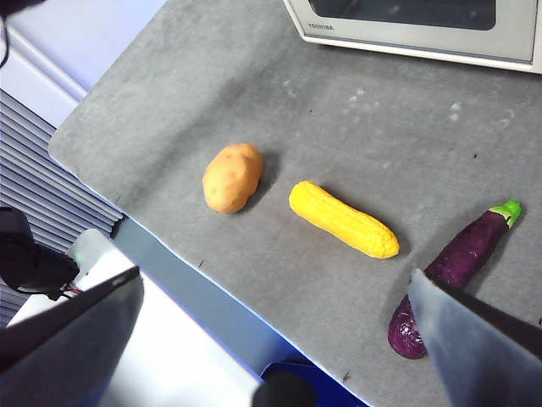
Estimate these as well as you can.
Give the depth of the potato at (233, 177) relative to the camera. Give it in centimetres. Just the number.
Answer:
44.5
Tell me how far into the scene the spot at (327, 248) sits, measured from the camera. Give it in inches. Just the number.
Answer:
15.9
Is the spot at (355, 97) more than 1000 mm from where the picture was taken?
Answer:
no
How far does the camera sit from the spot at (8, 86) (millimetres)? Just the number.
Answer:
1251
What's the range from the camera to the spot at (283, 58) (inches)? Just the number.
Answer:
23.1
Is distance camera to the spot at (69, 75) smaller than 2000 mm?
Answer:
yes
